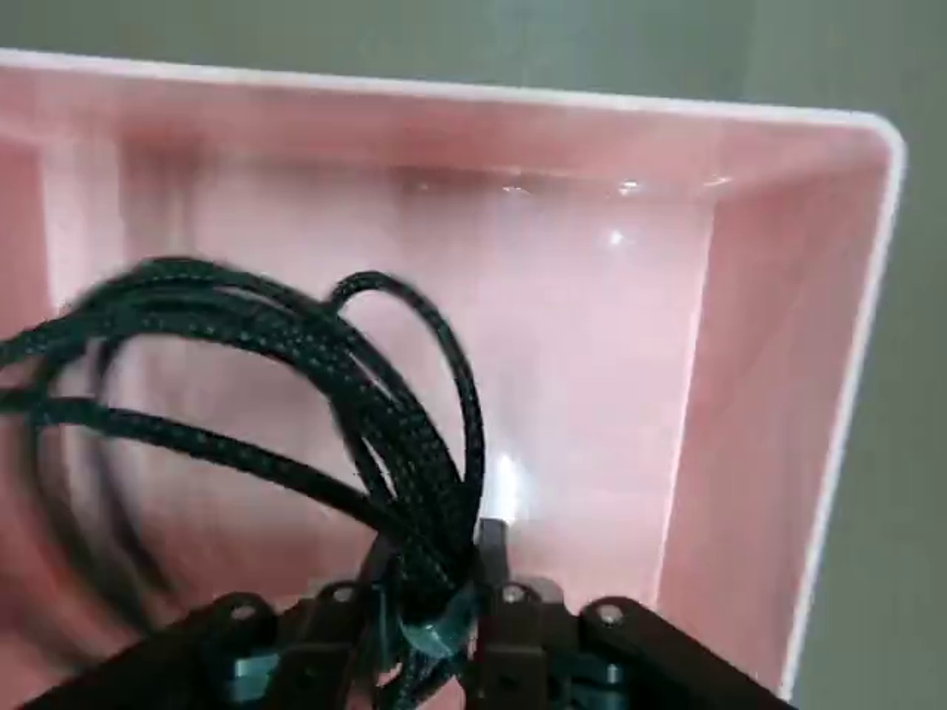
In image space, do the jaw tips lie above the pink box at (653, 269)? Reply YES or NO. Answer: NO.
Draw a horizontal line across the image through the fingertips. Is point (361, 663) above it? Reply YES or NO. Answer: NO.
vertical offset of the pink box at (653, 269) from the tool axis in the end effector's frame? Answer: 3.1 in up.
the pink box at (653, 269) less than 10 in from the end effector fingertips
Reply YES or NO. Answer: YES.
